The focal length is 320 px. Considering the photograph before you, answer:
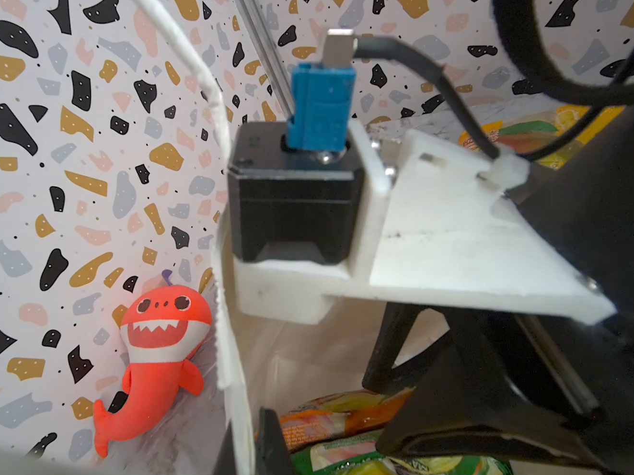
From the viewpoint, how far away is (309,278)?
78 mm

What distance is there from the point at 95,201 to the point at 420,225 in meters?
0.462

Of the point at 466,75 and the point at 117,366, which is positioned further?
the point at 466,75

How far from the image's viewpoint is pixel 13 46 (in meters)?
0.319

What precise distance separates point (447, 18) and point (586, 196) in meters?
0.605

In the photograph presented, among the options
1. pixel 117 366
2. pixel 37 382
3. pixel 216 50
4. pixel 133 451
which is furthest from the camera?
pixel 216 50

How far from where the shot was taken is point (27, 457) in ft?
1.080

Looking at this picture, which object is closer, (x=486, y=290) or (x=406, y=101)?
(x=486, y=290)

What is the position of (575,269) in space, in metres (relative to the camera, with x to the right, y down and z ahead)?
(0.061, 0.007, 0.089)

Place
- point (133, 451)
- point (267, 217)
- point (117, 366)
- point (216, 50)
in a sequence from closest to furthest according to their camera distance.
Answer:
point (267, 217) → point (133, 451) → point (117, 366) → point (216, 50)

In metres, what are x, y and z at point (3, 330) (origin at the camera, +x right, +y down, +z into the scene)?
(-0.365, 0.101, 0.311)

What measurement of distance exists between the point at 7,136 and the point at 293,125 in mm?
434

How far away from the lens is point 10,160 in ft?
1.039

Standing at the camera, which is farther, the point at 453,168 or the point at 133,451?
the point at 133,451

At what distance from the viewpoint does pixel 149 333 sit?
0.389 meters

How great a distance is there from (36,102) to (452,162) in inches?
18.52

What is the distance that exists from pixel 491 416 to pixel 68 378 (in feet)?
1.605

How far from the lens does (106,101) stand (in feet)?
1.349

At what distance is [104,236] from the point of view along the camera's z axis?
41.2 centimetres

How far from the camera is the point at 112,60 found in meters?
0.418

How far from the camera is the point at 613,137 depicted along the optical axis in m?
0.092

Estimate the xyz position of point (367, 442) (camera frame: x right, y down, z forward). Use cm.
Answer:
(2.9, 11.6, 19.8)

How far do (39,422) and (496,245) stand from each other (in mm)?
516
